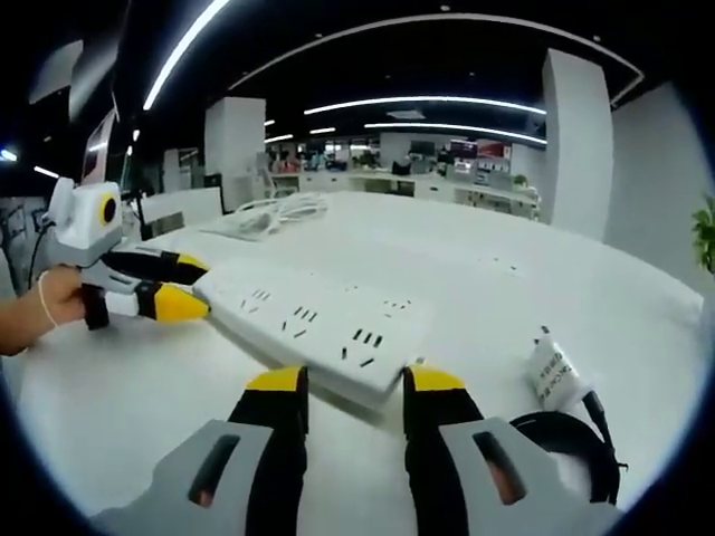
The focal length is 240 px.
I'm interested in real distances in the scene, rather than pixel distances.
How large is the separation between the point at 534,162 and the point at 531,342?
4788mm

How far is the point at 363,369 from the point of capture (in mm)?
118

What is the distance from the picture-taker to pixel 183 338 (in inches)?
6.11

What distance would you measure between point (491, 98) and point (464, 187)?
8.897ft

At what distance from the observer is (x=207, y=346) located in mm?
152

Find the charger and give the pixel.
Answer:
(555,374)

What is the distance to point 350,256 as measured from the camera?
0.324 m

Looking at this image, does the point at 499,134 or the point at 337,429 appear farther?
the point at 499,134

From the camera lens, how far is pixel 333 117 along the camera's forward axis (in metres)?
4.337

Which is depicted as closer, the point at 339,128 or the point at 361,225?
the point at 361,225

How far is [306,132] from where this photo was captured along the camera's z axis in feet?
14.972

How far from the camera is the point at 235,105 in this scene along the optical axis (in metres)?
3.284

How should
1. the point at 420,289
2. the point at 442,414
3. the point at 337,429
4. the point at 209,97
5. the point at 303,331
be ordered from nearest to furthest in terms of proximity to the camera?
the point at 442,414, the point at 337,429, the point at 303,331, the point at 420,289, the point at 209,97

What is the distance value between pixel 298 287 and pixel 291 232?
0.877 ft

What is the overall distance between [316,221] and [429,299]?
0.360 m

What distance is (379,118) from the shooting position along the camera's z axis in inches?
163.61

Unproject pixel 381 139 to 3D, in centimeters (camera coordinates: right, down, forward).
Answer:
(52.9, -263.8, 434.9)

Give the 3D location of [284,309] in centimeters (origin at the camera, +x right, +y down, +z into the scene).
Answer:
(-5.2, 3.1, 16.4)
